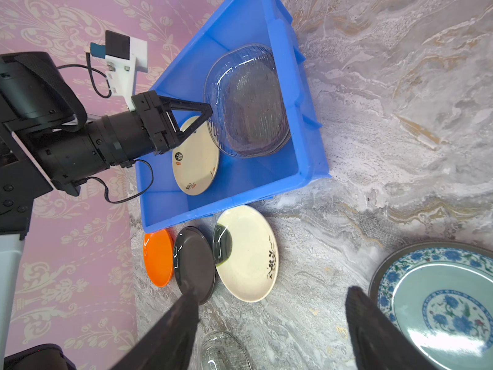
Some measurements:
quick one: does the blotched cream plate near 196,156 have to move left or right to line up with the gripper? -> right
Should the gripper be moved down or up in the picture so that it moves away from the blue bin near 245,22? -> down
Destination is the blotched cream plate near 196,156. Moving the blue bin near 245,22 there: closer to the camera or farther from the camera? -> farther
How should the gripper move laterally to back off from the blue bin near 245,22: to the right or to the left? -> right
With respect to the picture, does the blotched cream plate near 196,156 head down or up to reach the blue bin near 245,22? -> up
